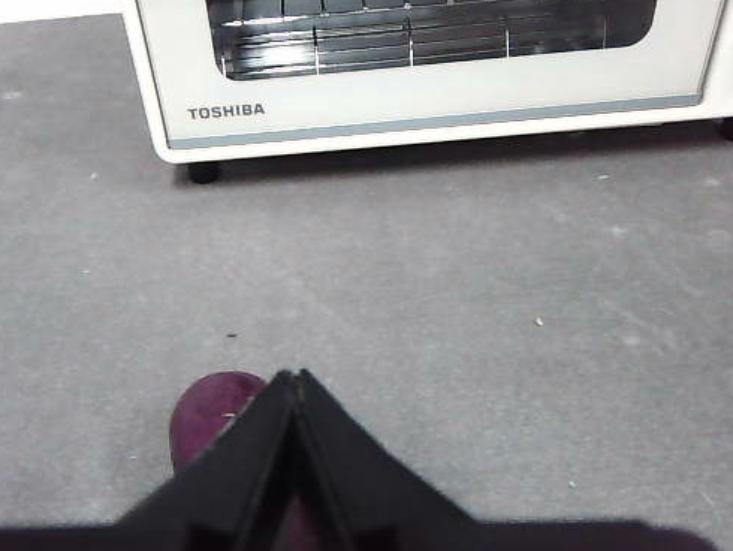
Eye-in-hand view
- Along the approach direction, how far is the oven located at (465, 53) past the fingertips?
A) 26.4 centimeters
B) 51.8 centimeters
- A) 26.4 centimeters
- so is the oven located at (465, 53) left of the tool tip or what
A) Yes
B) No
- B) No
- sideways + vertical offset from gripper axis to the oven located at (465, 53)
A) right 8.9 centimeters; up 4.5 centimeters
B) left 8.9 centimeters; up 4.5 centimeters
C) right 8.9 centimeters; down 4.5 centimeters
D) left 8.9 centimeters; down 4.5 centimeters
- A) right 8.9 centimeters; up 4.5 centimeters
